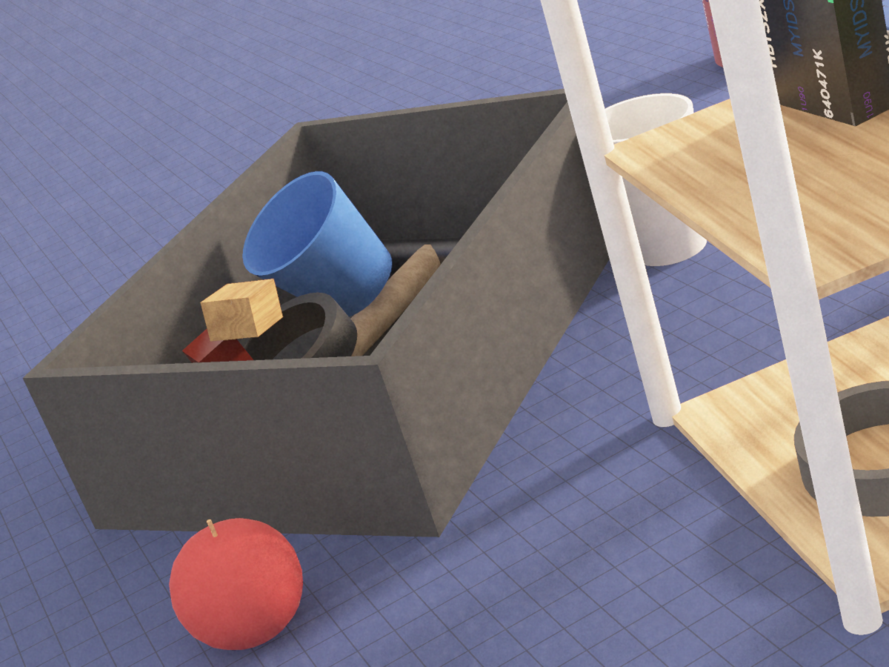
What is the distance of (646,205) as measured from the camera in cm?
108.9

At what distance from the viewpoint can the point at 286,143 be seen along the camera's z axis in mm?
1224

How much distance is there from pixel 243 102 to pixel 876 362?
1024 millimetres

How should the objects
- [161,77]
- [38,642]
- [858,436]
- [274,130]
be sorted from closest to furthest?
[858,436]
[38,642]
[274,130]
[161,77]

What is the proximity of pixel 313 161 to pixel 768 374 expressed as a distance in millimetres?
472

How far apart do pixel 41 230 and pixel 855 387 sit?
3.222 ft

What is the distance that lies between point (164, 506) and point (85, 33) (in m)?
1.49

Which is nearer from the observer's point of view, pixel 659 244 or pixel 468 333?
pixel 468 333

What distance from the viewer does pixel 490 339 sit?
969 mm

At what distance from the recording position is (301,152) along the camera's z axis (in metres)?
1.24

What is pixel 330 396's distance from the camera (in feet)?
2.86

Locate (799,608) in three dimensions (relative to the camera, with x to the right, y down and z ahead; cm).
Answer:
(17.5, 13.5, 75.8)

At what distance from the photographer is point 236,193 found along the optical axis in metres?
1.16

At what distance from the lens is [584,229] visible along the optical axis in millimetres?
1110

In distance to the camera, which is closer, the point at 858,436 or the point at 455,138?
the point at 858,436

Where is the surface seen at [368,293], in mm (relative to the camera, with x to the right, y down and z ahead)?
(-55, -29, 1118)

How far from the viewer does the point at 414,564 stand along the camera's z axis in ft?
2.90
